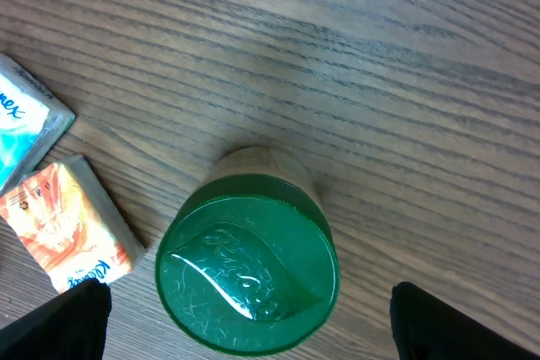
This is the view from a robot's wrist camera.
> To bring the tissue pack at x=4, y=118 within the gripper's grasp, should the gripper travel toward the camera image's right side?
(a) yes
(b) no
(b) no
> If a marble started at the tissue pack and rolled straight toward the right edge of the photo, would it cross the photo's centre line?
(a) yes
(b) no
(a) yes
